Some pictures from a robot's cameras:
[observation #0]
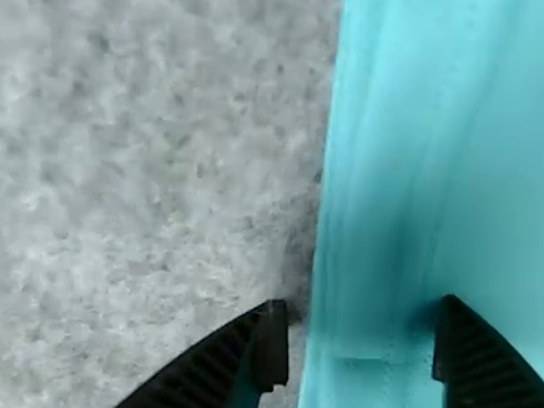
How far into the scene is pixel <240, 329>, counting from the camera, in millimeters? 113 millimeters
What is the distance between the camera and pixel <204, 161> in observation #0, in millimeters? 107 millimeters
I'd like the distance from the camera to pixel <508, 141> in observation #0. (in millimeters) 102 millimeters
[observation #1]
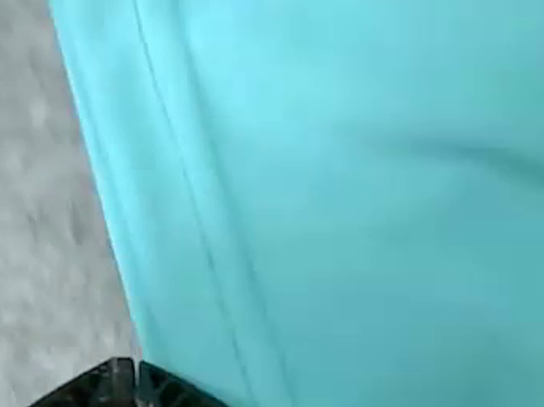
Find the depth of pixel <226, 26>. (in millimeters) 127 millimeters
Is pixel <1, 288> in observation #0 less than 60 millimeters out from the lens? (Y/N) N
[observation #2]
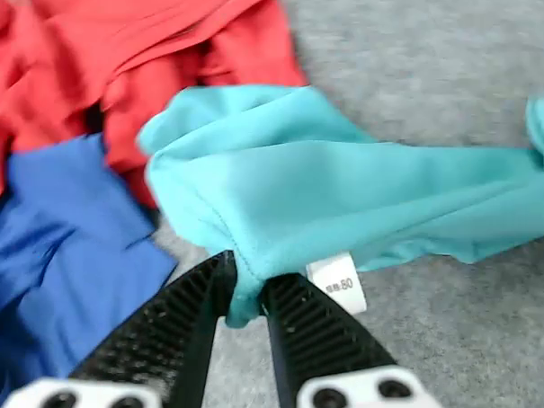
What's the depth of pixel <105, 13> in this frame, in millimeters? 296 millimeters
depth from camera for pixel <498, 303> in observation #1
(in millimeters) 137 millimeters
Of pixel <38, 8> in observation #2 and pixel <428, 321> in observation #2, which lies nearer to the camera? pixel <428, 321> in observation #2
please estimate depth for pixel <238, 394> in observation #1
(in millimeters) 133 millimeters
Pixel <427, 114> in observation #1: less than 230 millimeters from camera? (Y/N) Y
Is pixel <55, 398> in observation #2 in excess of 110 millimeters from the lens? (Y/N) N
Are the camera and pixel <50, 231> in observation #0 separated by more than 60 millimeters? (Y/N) Y
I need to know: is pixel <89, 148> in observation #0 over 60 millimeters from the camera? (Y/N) Y
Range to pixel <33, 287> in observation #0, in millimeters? 124 millimeters
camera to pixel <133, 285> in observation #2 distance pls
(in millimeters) 282 millimeters
